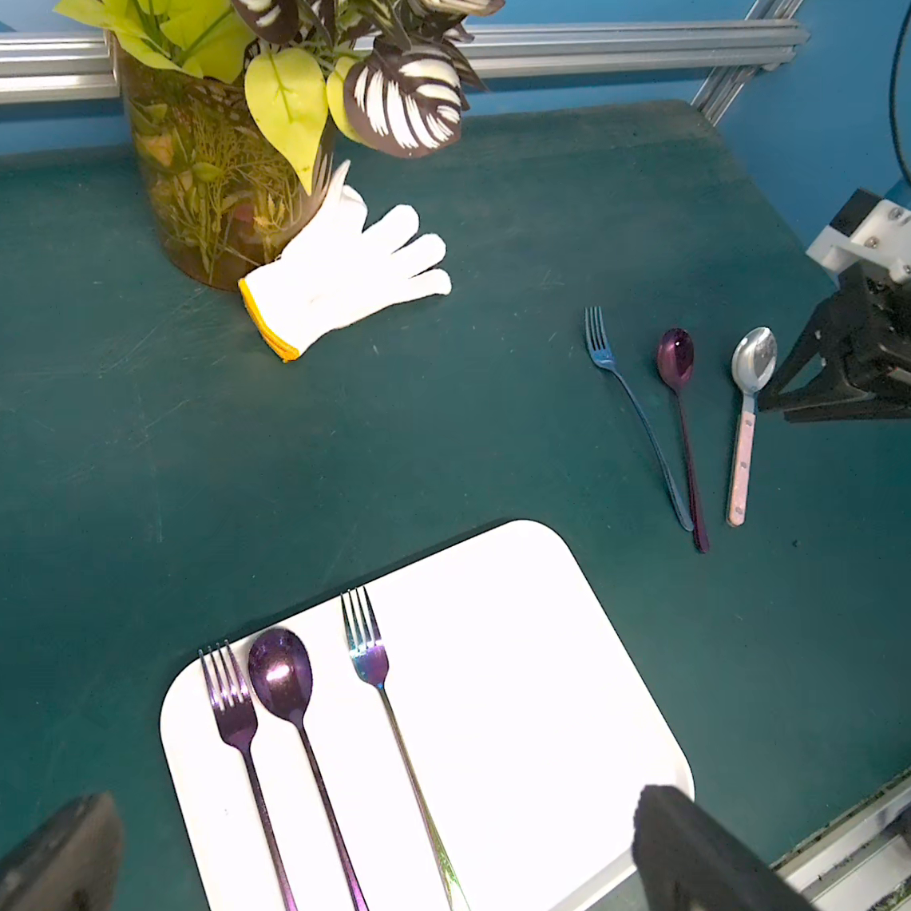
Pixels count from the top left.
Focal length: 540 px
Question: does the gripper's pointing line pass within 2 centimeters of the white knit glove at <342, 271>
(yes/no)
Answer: No

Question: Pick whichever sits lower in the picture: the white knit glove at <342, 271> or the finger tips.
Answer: The finger tips

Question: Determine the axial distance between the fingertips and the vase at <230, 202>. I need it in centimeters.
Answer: 36.3

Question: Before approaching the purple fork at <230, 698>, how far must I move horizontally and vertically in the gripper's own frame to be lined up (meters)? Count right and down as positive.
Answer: [-0.090, 0.167]

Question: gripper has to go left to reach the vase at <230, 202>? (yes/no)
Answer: Yes

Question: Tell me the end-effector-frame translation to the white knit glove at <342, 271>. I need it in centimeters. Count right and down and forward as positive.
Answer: [-3.0, -3.7, 41.7]

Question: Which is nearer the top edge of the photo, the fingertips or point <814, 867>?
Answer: The fingertips

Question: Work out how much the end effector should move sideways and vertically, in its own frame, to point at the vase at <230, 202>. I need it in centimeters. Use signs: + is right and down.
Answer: [-10.4, -8.6]

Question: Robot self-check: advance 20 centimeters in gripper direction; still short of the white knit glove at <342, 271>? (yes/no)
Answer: Yes

